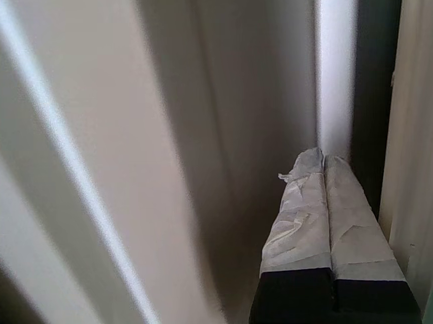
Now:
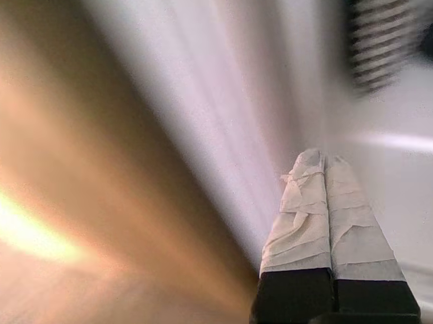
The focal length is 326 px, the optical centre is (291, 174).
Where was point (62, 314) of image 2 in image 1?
out of view
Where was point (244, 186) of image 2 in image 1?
out of view
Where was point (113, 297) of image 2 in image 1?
out of view
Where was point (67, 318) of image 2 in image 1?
out of view
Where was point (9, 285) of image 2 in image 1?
out of view
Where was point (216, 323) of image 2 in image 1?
out of view
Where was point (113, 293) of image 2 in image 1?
out of view
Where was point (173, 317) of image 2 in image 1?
out of view
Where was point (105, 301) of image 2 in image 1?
out of view
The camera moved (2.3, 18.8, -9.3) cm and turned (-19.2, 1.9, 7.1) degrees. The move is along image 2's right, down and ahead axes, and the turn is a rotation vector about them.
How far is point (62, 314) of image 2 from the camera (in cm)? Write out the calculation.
Same point in image 1: out of view, so can't triangulate
Depth ≈ 94.2 cm
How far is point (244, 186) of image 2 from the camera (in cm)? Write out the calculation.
Same point in image 1: out of view, so can't triangulate
Depth ≈ 50.1 cm
